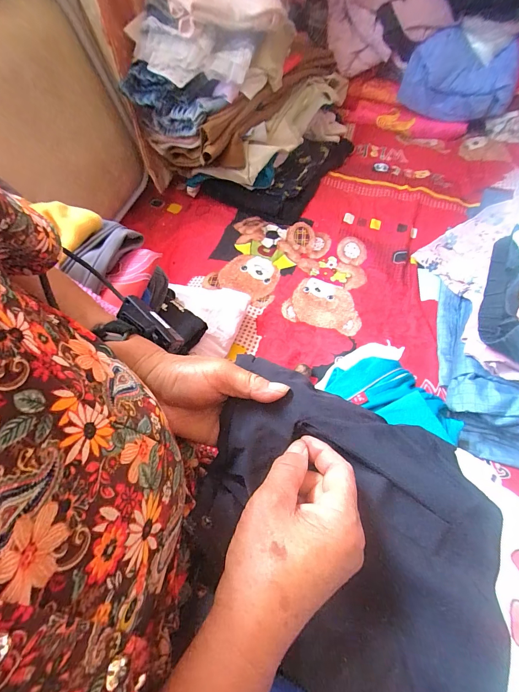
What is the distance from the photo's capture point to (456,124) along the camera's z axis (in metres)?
0.82

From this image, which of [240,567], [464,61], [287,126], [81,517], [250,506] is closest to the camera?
[81,517]

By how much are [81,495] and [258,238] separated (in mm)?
622

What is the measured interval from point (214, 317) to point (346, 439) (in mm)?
339

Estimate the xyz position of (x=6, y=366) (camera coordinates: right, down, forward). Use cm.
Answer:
(-10.4, 0.9, 13.4)

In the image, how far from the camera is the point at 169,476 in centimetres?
18.1

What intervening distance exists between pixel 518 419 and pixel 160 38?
2.698 ft

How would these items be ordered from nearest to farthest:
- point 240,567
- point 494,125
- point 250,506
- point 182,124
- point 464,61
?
point 240,567
point 250,506
point 182,124
point 464,61
point 494,125

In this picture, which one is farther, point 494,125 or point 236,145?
point 494,125

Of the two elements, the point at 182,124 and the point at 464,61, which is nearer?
the point at 182,124

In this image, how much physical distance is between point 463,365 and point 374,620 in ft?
1.21

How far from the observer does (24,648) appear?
113 millimetres

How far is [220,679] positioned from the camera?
0.15m

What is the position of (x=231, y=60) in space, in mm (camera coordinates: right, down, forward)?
(-45, -478, 531)

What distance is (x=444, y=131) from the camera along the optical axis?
2.732 feet

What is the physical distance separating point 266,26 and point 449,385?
27.70 inches

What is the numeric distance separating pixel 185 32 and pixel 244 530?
2.339 ft

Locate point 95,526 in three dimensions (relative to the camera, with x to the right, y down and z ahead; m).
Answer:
(-0.070, 0.078, 0.140)

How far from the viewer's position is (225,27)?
1.700 feet

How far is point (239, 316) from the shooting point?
1.758 ft

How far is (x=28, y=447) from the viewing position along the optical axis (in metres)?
0.13

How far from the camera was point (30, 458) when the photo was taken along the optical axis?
0.430 feet

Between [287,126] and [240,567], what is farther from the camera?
[287,126]
